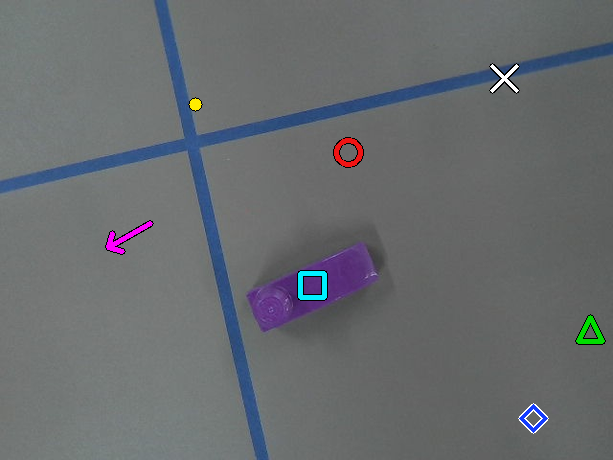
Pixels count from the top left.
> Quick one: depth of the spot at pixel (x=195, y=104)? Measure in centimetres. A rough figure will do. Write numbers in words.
Thirty-five centimetres.
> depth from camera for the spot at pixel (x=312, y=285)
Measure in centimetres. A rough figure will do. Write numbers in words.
Thirty-one centimetres.
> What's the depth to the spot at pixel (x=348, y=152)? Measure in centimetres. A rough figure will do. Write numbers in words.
Thirty-five centimetres.
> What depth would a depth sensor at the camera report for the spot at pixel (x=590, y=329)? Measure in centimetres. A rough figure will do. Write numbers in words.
Thirty-five centimetres.
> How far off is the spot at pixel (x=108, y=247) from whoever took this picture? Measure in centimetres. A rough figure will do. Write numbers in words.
Thirty-five centimetres.
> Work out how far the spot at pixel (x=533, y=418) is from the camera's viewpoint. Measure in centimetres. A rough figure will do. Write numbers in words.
Thirty-four centimetres.
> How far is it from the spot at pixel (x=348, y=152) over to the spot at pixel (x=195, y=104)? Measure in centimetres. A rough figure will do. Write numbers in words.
Twelve centimetres.
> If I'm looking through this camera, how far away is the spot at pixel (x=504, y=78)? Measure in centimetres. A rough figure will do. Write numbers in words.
Thirty-five centimetres.
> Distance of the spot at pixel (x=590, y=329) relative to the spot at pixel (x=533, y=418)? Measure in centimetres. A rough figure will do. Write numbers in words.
Eight centimetres.
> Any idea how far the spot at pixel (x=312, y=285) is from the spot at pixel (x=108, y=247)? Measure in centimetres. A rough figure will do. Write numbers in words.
Sixteen centimetres.
